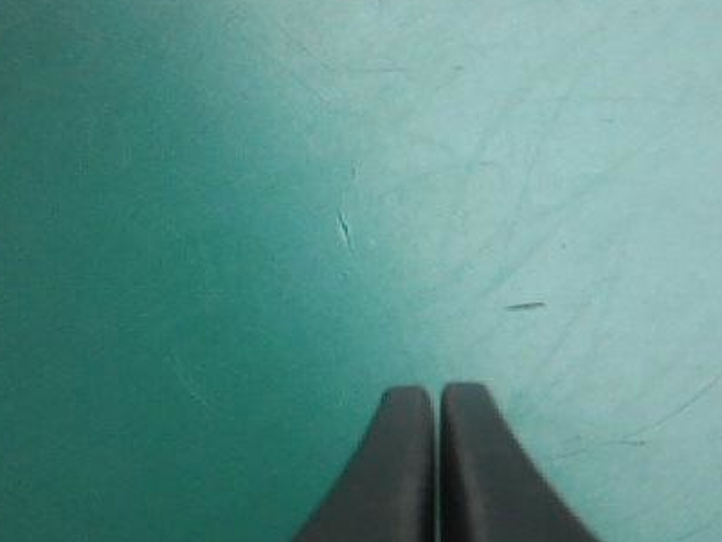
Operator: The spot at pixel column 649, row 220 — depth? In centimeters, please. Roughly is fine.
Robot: 22
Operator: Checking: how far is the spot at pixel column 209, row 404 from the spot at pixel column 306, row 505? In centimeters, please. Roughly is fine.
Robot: 3
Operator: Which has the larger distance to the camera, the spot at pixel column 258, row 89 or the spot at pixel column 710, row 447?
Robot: spot at pixel column 258, row 89
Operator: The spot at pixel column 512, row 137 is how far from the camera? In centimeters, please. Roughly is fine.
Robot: 23
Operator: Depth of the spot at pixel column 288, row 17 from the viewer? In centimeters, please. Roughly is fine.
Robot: 24
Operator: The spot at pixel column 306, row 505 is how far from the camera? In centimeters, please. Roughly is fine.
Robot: 22
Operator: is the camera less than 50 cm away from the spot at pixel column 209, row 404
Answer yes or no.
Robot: yes
